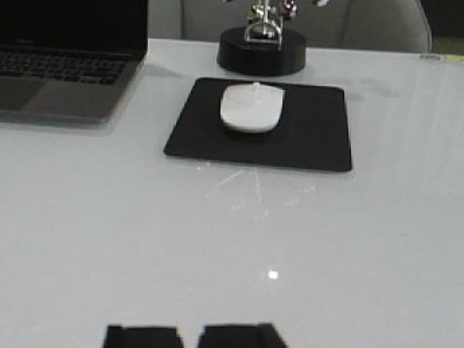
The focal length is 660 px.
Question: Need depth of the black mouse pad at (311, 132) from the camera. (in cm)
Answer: Around 63.0 cm

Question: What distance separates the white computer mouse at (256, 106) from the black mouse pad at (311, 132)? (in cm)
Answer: Around 5.8 cm

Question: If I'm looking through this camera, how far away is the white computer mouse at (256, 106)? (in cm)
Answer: Around 62.5 cm

